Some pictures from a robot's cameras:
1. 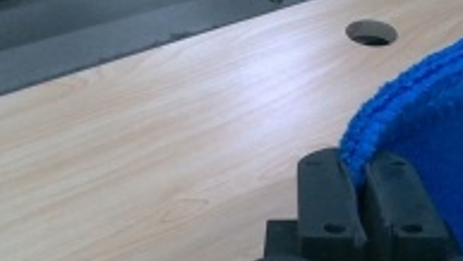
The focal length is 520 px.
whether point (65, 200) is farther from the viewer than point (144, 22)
nope

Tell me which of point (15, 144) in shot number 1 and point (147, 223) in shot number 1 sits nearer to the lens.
point (147, 223) in shot number 1

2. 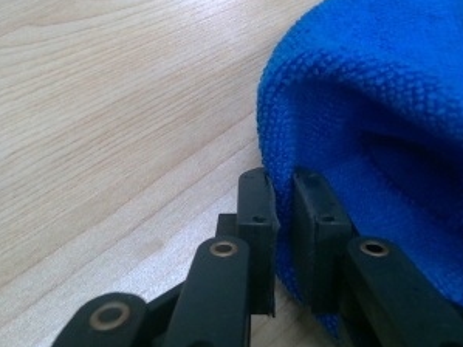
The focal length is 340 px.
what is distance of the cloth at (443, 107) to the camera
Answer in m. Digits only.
0.076

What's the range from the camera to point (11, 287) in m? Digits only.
0.113

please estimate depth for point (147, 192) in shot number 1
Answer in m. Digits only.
0.347

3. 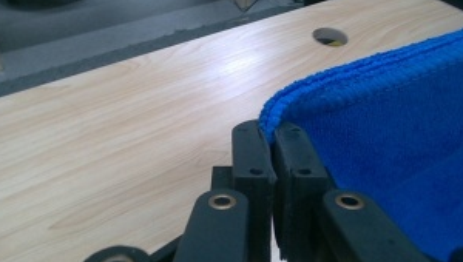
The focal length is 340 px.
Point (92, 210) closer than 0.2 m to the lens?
nope

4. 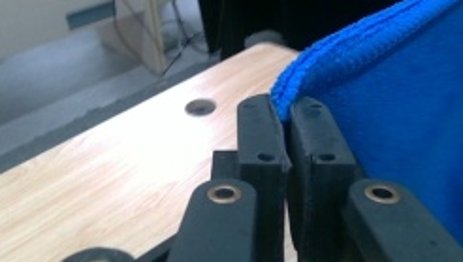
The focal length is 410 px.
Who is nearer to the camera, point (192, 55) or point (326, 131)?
point (326, 131)

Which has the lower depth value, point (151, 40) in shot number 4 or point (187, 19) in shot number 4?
point (151, 40) in shot number 4

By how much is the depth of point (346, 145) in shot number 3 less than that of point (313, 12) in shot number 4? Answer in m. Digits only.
1.502

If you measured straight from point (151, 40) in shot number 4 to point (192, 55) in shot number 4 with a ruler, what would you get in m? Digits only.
0.251

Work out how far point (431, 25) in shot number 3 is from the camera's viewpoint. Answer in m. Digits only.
0.497

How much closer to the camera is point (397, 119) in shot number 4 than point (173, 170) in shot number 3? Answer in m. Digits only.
0.142

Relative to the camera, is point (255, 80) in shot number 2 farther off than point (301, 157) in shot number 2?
yep

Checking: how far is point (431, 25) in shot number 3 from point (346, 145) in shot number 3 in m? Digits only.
0.447

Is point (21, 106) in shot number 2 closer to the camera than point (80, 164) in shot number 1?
yep

